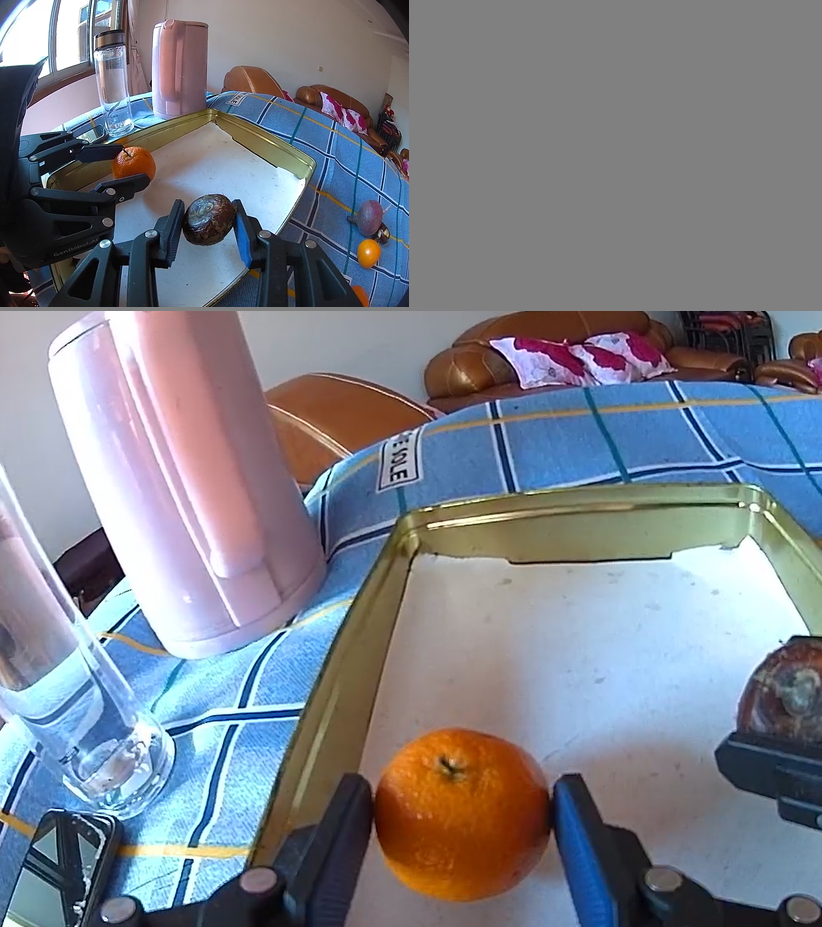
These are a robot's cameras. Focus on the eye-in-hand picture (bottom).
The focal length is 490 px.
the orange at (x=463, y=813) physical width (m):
0.042
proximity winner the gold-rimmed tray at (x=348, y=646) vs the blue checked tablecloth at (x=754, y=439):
gold-rimmed tray
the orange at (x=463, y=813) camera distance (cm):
10.5
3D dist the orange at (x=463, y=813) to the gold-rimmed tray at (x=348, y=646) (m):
0.098
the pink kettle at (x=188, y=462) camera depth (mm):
174
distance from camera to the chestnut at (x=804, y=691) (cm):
10.6
